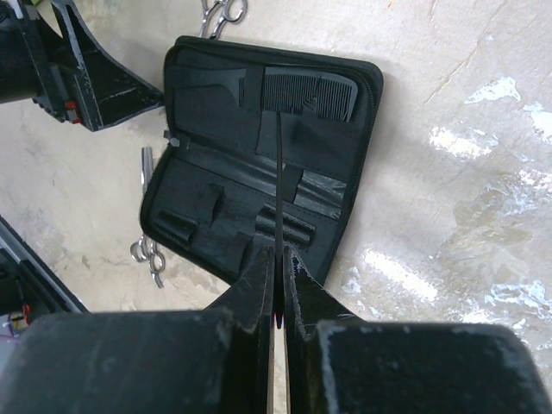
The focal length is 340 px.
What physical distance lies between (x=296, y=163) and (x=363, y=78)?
8.6 centimetres

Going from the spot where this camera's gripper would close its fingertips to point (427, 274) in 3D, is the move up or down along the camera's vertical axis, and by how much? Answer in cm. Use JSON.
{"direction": "down", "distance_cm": 2.9}

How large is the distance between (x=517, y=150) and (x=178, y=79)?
0.975 ft

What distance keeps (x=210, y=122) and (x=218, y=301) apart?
0.274 meters

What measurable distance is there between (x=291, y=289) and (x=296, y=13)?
0.881 feet

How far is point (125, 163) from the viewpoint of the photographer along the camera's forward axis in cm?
42.3

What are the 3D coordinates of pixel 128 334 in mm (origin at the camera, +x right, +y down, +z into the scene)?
(-15, 12, 33)

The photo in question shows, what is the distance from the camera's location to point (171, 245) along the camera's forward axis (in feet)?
1.107

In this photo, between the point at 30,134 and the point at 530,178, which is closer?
the point at 530,178

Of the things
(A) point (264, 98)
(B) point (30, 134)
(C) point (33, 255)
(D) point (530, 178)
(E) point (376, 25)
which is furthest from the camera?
(C) point (33, 255)

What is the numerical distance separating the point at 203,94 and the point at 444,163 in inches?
8.83

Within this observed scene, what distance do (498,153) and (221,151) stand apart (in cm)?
23.1

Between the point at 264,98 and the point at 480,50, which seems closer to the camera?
the point at 480,50

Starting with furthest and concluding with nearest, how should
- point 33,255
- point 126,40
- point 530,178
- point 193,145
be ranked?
point 33,255
point 126,40
point 193,145
point 530,178

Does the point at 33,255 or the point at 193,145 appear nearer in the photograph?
the point at 193,145

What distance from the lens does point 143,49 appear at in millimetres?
384

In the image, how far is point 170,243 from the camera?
13.38 inches

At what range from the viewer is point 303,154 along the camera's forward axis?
0.939ft

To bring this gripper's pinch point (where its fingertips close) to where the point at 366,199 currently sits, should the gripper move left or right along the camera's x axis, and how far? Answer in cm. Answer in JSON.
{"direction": "right", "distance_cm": 6.9}

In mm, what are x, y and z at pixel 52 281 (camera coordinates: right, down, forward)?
(-381, 115, 555)

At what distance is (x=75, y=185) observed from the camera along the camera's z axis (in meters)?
0.487

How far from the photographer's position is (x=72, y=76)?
0.272 meters

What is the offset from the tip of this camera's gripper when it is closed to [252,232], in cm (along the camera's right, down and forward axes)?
(-2.6, 0.0, 15.9)

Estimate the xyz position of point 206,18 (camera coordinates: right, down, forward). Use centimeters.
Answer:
(-7.6, -19.2, 33.3)

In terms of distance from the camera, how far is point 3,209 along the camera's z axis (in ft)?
2.041

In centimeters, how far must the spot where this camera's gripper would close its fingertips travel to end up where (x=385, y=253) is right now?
14.6

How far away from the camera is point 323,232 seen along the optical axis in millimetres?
280
